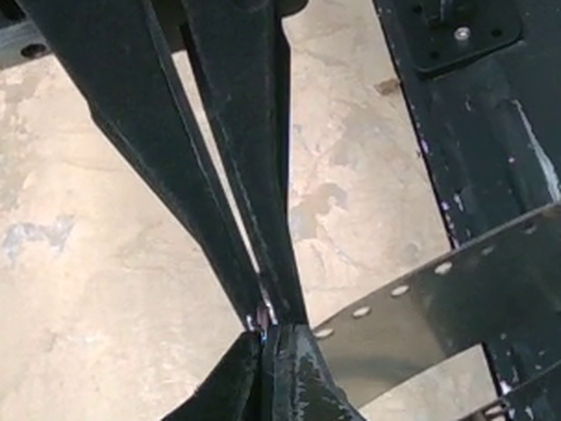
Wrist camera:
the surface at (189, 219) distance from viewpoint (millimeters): 155
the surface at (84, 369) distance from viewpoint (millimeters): 491
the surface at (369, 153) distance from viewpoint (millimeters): 493
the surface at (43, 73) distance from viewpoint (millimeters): 623
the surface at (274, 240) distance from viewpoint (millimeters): 158
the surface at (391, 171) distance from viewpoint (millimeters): 481
